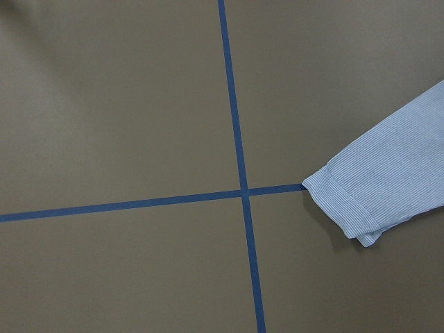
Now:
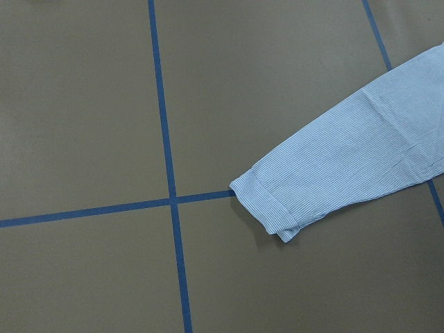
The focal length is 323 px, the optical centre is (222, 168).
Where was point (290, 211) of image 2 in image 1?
[371, 213]
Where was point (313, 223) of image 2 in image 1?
[395, 225]
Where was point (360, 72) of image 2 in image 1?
out of view
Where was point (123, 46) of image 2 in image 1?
[191, 29]
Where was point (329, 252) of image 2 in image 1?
[413, 258]
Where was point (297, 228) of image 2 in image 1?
[379, 231]
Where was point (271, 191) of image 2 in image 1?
[350, 189]
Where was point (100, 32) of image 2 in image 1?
[168, 15]
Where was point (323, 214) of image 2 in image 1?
[409, 217]
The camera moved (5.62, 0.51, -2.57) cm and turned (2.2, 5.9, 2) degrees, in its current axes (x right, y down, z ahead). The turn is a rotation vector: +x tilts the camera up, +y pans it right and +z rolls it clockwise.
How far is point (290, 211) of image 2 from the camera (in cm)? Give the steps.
In image 1: (371, 213)
Lens distortion: small
With the camera's turn undone = (371, 213) rotated by (-2.2, -5.9, -2) degrees = (335, 219)
Disparity in x = 335 - 290 = 45 px
Pixels from centre = 335 - 222 = 113 px
Depth = (focal length * move right - pixels from centre * move ahead) / disparity = (323 * 5.62 - 113 * (-2.57)) / 45 = (1815.26 - (-290.41)) / 45 = 2105.67 / 45 = 46.8 cm
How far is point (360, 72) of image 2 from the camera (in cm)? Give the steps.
In image 1: out of view, so can't triangulate
Depth ≈ 56.3 cm
